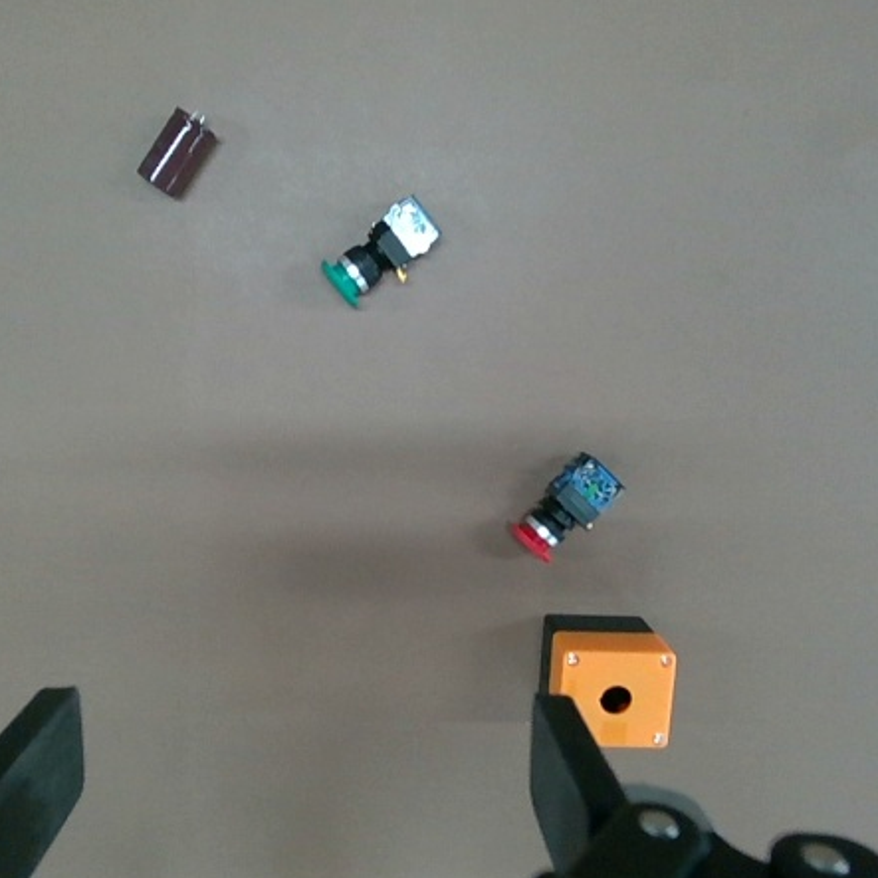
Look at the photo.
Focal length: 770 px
Question: Tell me the gap between the fingertips and the orange box located at (611, 664). Roughly is fine.
Answer: 408 mm

